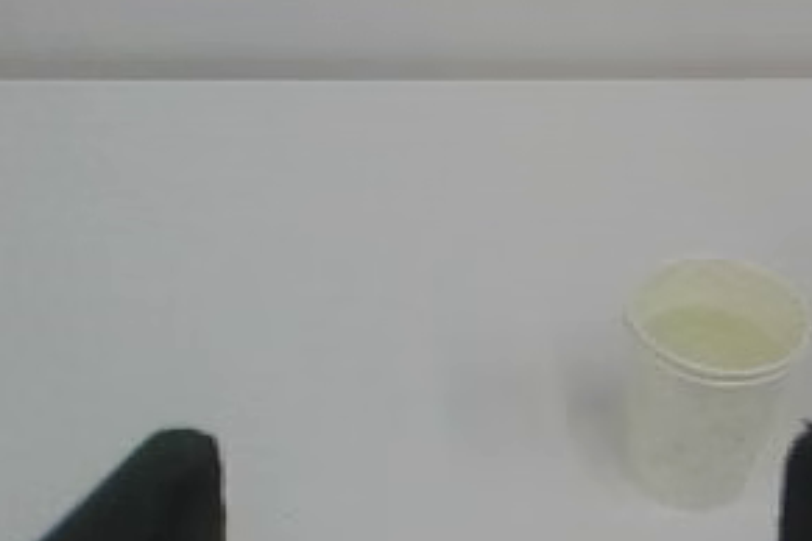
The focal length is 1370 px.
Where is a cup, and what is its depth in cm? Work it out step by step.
Position in the image: (721, 327)
Opposite edges: (717, 260), (717, 503)
Span in the image = 503 - 260 = 243 px
Real span: about 10.0 cm
Depth = focal length * real span / span in the image = 1370 * 10.0 / 243 = 56.4 cm
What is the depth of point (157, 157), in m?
0.759
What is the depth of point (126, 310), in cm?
65.3
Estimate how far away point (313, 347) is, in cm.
63.7
